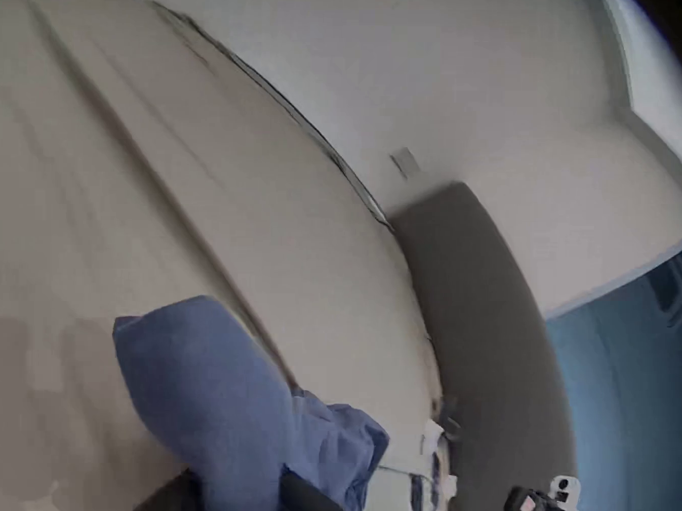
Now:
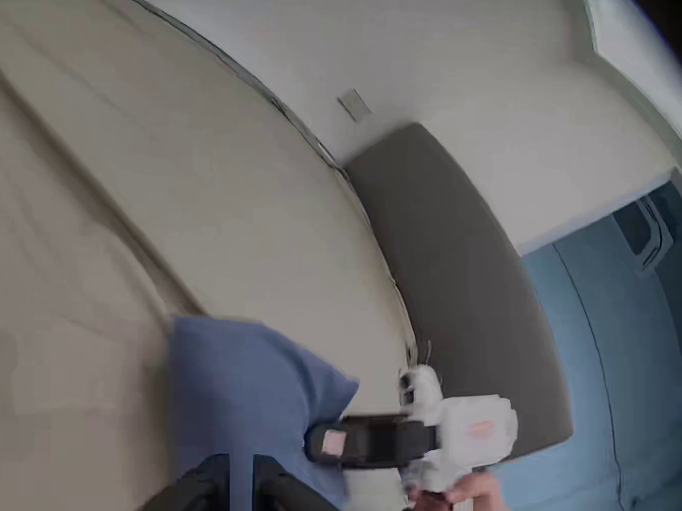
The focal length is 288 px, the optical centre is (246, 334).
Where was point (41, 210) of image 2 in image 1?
[180, 286]
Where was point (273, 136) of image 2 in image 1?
[333, 199]
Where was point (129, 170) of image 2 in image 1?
[234, 251]
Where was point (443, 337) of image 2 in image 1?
[467, 393]
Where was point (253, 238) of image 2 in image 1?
[317, 307]
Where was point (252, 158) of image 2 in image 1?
[317, 228]
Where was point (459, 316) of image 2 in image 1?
[484, 374]
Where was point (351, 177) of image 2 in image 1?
[397, 232]
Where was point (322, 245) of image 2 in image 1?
[368, 307]
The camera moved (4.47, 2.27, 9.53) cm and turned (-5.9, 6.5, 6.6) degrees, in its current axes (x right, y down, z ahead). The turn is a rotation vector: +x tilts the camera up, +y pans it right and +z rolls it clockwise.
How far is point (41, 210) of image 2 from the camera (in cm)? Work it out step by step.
Same point in image 1: (180, 286)
Lens distortion: too large to triangulate
Depth ≈ 15.4 cm
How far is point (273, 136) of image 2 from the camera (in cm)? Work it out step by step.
Same point in image 1: (333, 199)
Lens distortion: too large to triangulate
Depth ≈ 61.6 cm
